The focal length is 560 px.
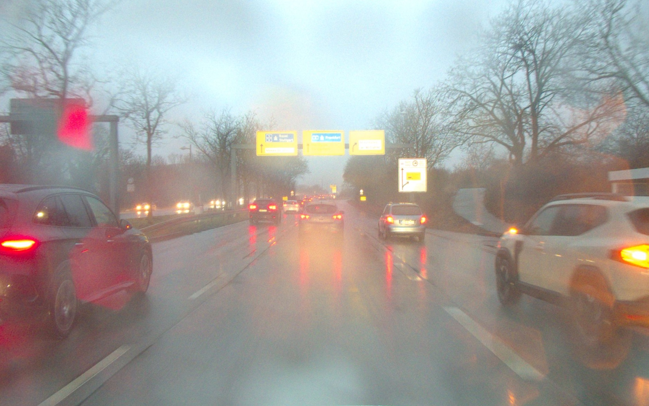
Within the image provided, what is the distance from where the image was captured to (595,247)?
592cm

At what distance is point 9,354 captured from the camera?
488 centimetres

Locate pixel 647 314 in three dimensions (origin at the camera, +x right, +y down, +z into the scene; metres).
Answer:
(2.95, 0.97, 5.07)

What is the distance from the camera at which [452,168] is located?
154 ft

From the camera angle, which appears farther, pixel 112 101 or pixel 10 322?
pixel 112 101

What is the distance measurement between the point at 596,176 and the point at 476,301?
20.8 meters

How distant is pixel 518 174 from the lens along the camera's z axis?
109ft

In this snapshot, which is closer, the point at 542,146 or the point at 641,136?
the point at 641,136

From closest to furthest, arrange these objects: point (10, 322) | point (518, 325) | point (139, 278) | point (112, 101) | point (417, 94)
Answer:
point (10, 322) → point (518, 325) → point (139, 278) → point (112, 101) → point (417, 94)

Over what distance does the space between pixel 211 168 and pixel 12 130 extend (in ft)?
53.7

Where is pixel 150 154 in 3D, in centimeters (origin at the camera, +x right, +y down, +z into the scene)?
(-1042, -277, 3348)

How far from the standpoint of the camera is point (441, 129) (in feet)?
154

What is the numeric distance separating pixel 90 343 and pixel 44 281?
93cm

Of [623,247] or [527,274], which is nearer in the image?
[623,247]

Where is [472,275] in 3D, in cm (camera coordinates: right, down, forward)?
(1230, 575, 4621)

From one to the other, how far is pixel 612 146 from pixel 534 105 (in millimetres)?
5234

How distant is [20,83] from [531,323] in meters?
19.6

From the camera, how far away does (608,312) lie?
5252 mm

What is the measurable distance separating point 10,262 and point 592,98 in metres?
31.9

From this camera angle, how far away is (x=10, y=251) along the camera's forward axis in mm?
4917

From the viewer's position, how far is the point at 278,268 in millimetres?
47373

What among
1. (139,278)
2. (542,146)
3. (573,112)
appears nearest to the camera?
(139,278)

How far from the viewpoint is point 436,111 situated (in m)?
46.8
